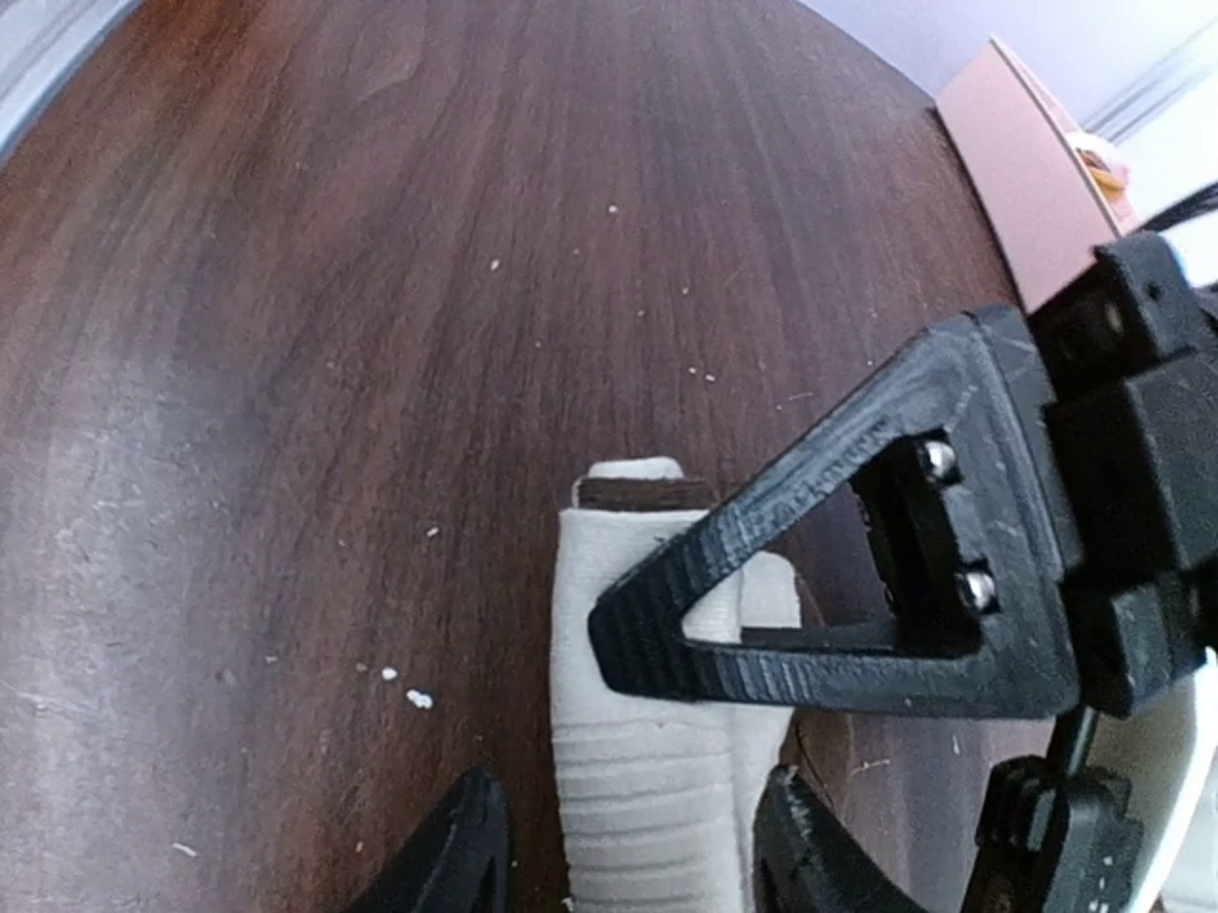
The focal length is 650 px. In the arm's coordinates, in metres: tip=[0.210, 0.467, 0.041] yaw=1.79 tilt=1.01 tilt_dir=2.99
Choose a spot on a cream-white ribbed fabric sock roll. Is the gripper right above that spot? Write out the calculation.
Cream-white ribbed fabric sock roll: at (661, 780)
Where the gripper would land: (603, 796)
Error right in the image ≈ 0.008 m
Error up in the image ≈ 0.002 m
Image right, in the arm's axes = (cos(yaw), sin(yaw)) = (cos(1.79), sin(1.79)) = (-0.217, 0.976)
Image up, in the arm's axes = (-sin(yaw), cos(yaw)) = (-0.976, -0.217)
Move = error right * image right + error up * image up = 0.008 * (-0.217, 0.976) + 0.002 * (-0.976, -0.217) = (-0.004, 0.007) m
New position = tip + move = (0.210, 0.467) + (-0.004, 0.007) = (0.206, 0.474) m
Distance to move = sqrt((-0.004)^2 + 0.007^2) = 0.008 m
Lined up (within 0.02 m)? 0.008 < 0.02, so yes
